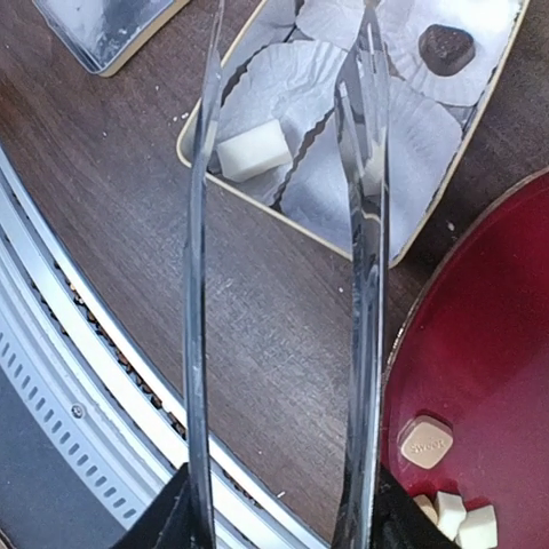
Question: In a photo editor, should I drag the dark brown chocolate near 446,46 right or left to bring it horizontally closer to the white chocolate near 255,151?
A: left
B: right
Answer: A

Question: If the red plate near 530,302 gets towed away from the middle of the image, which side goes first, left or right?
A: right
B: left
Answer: A

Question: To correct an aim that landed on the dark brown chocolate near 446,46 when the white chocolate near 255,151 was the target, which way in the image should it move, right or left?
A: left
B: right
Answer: A

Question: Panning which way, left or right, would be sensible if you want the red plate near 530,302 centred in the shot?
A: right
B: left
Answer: A

